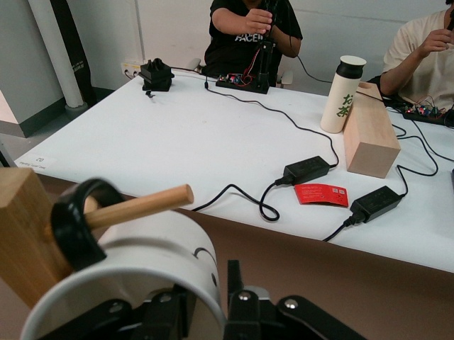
Please state where the bottle is relative to the camera as three numbers (x, y, z) in millimetres, using axes x right, y up, z backward.
319, 215, -767
Output the position of the black handle relative to the camera: x, y, z in millimetres, axes x right, y up, z backward.
-68, -24, -121
